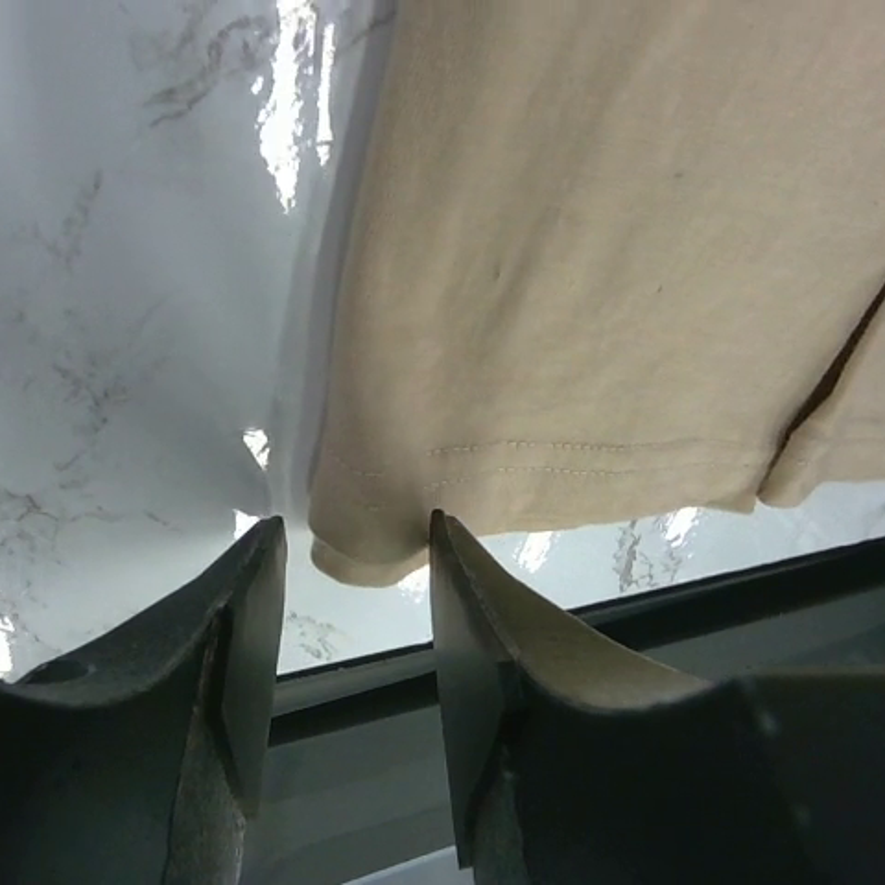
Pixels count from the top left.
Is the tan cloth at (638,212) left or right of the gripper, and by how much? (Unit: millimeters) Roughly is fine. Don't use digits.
Right: fifty-four millimetres.
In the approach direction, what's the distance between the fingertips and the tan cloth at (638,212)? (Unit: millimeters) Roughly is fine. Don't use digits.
Thirty-nine millimetres.
